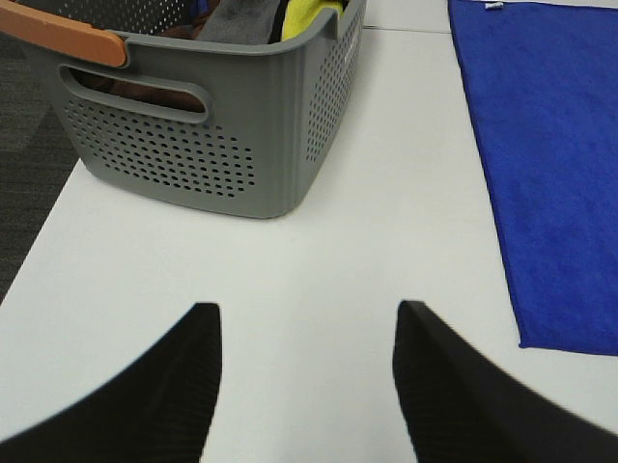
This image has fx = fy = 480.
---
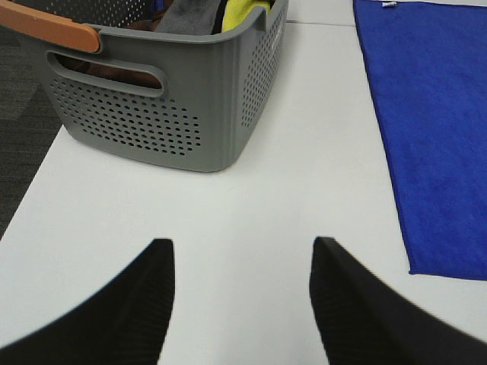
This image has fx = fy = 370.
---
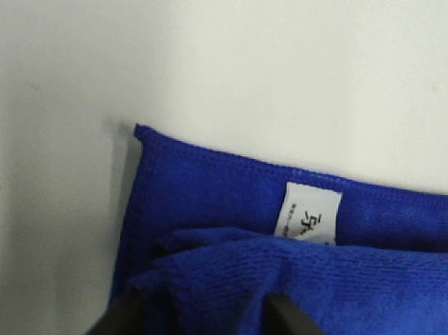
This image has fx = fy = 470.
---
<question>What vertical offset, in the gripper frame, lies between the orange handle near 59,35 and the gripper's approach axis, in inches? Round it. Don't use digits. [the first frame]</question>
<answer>Up: three inches.</answer>
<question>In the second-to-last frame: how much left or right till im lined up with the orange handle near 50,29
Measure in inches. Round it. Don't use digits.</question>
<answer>Left: six inches.</answer>
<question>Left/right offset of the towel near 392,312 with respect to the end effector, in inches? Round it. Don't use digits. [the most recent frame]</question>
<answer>Right: three inches.</answer>
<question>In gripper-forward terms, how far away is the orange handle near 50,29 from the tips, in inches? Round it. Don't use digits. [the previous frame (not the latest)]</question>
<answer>Ten inches.</answer>
